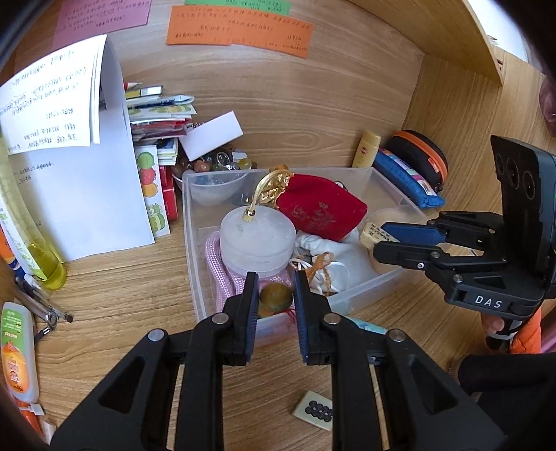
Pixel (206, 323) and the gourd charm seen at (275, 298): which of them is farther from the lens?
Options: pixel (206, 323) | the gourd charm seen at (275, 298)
the gourd charm seen at (275, 298)
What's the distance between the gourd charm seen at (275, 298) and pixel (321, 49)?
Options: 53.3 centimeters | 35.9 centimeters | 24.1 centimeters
35.9 centimeters
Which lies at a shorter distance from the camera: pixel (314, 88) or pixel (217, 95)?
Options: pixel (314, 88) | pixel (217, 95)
pixel (217, 95)
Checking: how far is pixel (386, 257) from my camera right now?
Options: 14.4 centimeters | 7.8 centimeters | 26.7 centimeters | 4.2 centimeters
14.4 centimeters
